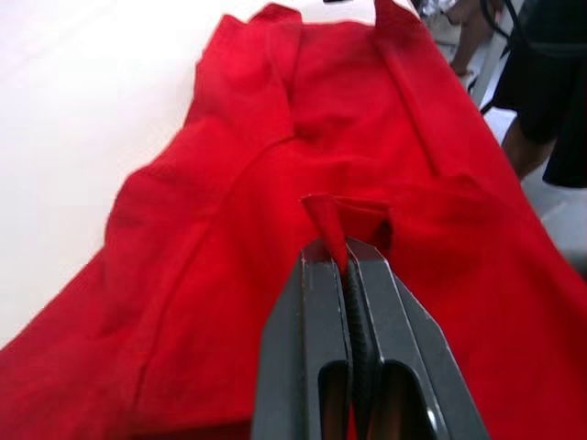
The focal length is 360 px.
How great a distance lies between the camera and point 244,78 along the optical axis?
0.723ft

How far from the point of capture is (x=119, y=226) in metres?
0.145

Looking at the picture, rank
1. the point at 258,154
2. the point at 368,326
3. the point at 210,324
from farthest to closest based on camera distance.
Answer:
the point at 258,154 > the point at 210,324 > the point at 368,326

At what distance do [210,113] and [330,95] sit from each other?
0.074 metres

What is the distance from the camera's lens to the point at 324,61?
0.781 feet

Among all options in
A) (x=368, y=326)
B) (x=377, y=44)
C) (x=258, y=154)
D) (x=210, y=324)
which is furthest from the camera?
(x=377, y=44)

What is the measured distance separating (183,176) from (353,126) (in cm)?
9.7

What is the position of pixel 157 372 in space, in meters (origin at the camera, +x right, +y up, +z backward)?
(-0.039, -0.044, -0.102)

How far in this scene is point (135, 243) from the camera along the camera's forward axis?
0.139m

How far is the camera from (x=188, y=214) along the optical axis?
15.4 centimetres

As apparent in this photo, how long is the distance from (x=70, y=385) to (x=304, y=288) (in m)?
0.096

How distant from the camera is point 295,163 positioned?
0.170 metres

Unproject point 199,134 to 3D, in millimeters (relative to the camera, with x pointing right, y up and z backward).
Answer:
(-48, 43, -183)

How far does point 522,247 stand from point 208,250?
0.124 m

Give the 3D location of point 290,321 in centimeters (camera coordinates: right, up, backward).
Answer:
(-0.1, -1.9, -6.6)

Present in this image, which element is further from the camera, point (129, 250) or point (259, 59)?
point (259, 59)

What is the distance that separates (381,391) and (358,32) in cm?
27.0

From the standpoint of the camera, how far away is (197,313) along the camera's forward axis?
11.5cm

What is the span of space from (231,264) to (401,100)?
0.491ft

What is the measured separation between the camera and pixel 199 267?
0.134m

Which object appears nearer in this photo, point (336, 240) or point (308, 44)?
point (336, 240)

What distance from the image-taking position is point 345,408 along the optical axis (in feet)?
0.195

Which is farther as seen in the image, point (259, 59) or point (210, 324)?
point (259, 59)
